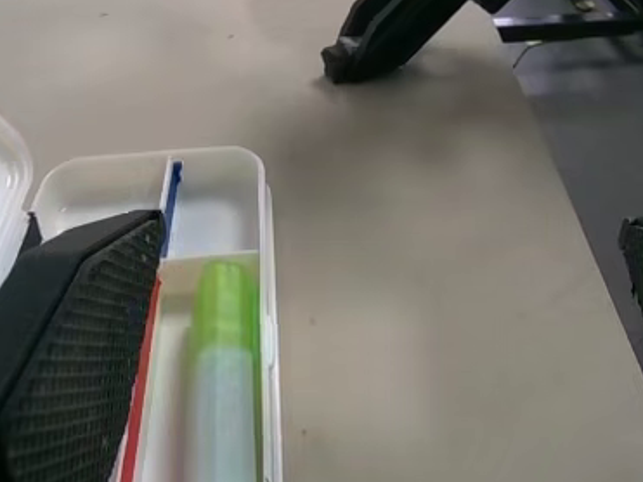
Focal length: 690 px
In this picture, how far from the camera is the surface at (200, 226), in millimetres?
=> 259
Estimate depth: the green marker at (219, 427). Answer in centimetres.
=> 18.8
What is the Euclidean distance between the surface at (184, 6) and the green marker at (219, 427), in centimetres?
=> 28.9
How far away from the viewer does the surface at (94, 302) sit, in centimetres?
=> 7.9
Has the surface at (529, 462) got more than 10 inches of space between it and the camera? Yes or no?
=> No.
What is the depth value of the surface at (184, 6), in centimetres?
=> 40.0
